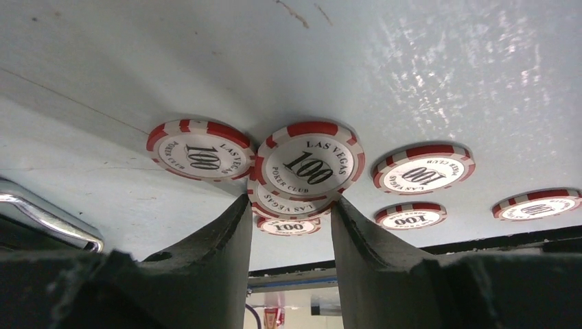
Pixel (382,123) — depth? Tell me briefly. Its depth is about 9.6cm.
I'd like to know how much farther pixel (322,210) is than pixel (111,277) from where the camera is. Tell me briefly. Just about 10.4cm.
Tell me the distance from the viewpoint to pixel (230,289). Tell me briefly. The depth is 8.1cm.
